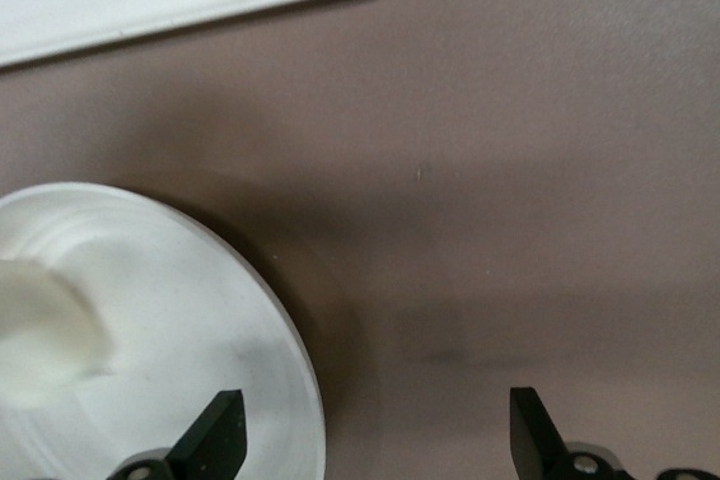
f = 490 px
(1) Should you shift left or right to be lined up with the bun at pixel 45,327?
Solution: left
(2) Suppose you drive the end effector forward by 10 centimeters. Would you still come up short of the bun at pixel 45,327?
Solution: no
